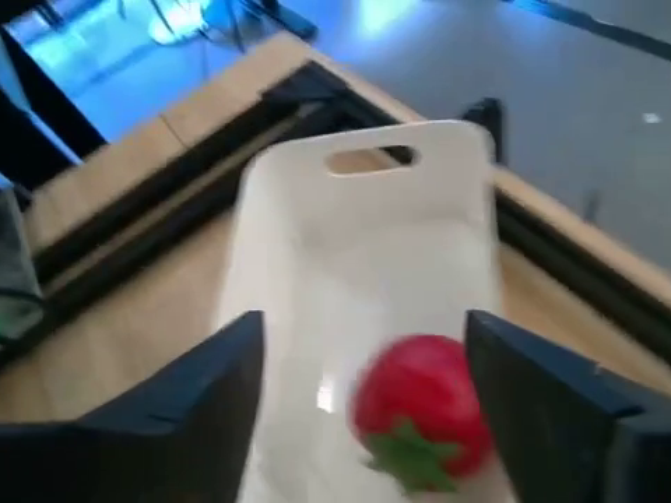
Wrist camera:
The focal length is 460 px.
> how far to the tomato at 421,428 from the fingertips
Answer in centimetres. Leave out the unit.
9.1
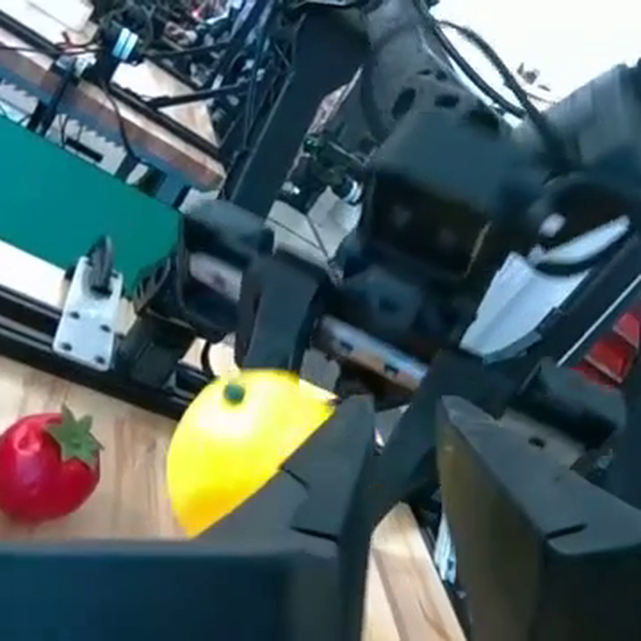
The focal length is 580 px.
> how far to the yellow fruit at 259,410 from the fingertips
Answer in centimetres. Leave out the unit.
5.4
